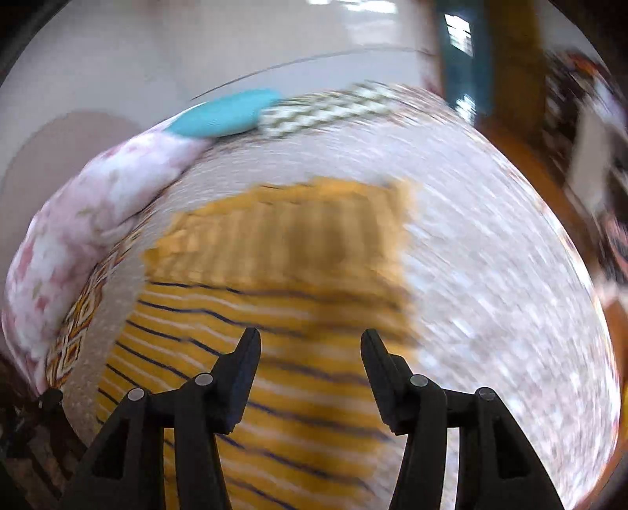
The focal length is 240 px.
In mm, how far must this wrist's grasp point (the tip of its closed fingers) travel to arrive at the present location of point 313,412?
78

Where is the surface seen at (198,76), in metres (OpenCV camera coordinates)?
(-1.012, -1.762, 1.483)

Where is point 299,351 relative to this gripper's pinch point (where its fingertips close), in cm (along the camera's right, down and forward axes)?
(-1.0, 3.1, 6.5)

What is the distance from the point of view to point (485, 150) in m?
0.355

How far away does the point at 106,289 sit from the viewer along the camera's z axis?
38.6cm

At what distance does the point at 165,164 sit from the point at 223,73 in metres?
1.652

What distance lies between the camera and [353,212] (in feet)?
0.987

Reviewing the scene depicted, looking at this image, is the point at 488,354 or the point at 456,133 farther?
the point at 456,133

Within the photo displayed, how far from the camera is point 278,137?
64.3 centimetres

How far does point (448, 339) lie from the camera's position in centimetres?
17.8

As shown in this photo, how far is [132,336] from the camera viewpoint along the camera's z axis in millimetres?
271

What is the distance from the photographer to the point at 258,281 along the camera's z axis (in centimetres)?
26.9

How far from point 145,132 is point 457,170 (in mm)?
928

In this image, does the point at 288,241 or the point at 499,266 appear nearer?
the point at 499,266

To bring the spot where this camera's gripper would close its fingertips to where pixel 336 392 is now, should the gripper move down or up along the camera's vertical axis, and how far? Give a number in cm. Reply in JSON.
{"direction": "down", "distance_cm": 5.6}

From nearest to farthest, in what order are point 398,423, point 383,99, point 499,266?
point 398,423 < point 499,266 < point 383,99

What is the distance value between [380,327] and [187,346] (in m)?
0.199

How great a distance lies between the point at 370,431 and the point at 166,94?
253.0 cm

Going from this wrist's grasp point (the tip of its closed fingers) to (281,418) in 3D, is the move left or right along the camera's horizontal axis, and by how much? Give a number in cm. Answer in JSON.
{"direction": "left", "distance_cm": 2.3}

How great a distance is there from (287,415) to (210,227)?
316 mm

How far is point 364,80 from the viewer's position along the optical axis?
1521 mm

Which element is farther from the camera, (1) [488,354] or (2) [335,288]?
(2) [335,288]

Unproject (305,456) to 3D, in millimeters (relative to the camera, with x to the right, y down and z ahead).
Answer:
(-3, 138, 140)

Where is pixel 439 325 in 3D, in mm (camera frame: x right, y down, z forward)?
(115, 49, 188)

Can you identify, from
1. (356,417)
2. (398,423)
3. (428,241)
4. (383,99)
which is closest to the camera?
(398,423)

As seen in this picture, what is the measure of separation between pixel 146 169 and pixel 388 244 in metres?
0.725

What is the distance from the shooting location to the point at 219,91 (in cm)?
163.9
